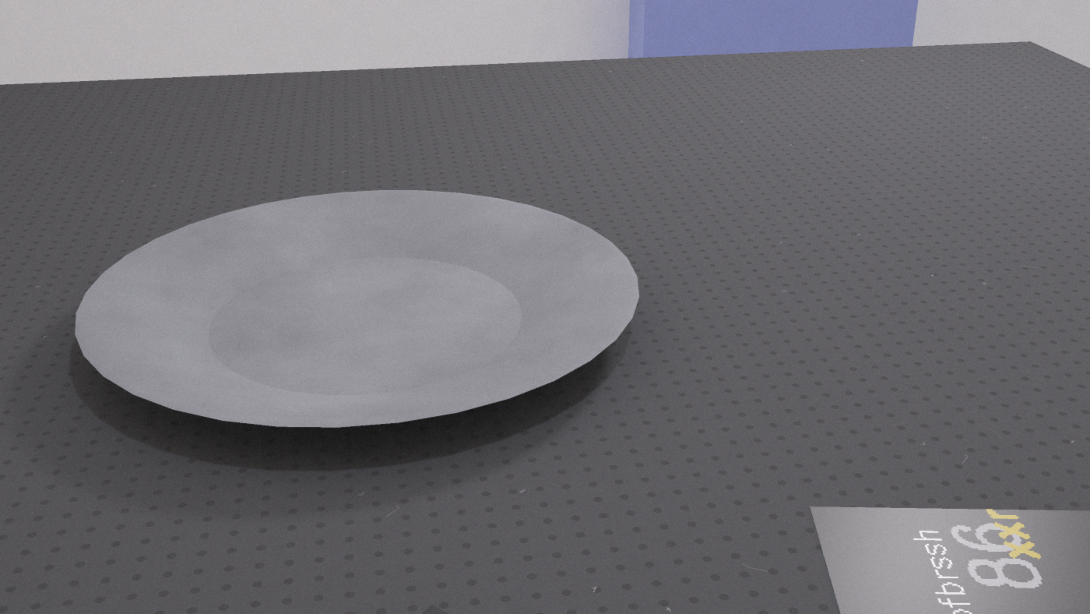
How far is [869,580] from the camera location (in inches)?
13.02

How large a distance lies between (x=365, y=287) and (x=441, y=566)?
18.5 centimetres

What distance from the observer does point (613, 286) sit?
468mm

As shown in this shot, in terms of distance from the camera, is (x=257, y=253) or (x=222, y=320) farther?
(x=257, y=253)

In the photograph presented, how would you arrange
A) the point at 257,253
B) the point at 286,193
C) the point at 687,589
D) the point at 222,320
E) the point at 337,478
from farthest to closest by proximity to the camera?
the point at 286,193 > the point at 257,253 > the point at 222,320 > the point at 337,478 > the point at 687,589

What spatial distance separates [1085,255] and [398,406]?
0.330m

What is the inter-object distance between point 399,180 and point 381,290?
147mm

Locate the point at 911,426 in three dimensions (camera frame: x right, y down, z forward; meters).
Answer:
(0.124, 0.040, 0.405)

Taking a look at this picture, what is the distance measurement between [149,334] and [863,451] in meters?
0.259

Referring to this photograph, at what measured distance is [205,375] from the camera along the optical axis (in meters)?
0.421

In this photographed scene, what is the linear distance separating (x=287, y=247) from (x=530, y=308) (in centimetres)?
12.1

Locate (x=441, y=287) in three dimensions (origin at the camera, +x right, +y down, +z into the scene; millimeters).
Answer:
(-43, -8, 498)

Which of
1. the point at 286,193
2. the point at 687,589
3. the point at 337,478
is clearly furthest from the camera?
the point at 286,193

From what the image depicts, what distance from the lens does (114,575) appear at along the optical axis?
335 mm

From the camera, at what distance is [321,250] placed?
0.527 m

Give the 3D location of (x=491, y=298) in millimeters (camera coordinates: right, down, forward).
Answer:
(-22, -4, 489)

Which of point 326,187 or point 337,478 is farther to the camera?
point 326,187

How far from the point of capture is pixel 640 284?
1.672 ft

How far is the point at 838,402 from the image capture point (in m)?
0.419

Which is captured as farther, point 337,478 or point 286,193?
point 286,193

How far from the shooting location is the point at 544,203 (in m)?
0.598

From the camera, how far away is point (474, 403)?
15.07 inches

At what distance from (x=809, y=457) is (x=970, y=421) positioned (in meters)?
0.063
